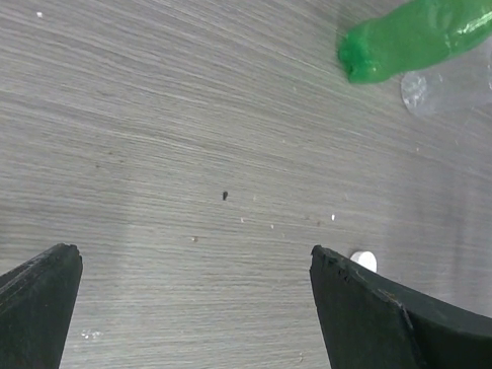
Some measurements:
Question: fingertips to the green bottle under 20 centimetres? Yes or no?
Answer: no

